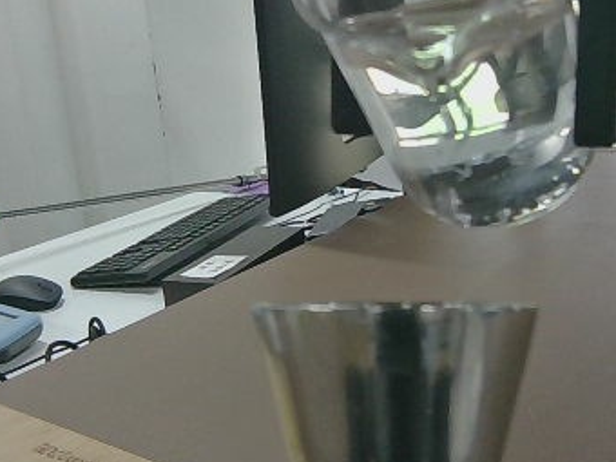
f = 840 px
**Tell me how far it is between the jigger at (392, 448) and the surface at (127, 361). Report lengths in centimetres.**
61.5 cm

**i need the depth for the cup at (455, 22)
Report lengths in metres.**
0.202 m

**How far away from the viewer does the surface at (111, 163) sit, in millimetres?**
2618 mm

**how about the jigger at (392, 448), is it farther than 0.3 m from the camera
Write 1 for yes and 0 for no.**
0

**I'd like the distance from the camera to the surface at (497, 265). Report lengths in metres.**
0.837 m

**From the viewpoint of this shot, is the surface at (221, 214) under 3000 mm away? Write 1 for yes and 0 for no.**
1

